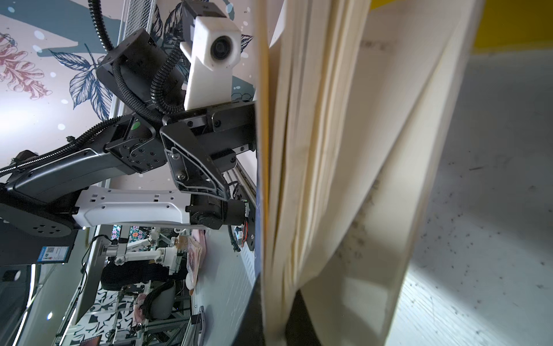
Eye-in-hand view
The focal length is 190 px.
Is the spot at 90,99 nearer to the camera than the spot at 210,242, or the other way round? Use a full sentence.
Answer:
Depth-wise, of the spot at 210,242 and the spot at 90,99, the nearer is the spot at 90,99.
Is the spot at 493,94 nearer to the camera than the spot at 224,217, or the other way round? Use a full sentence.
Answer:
Depth-wise, of the spot at 224,217 and the spot at 493,94, the nearer is the spot at 493,94.
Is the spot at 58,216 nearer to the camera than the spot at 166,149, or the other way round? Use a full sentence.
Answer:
Depth-wise, of the spot at 166,149 and the spot at 58,216, the nearer is the spot at 166,149.
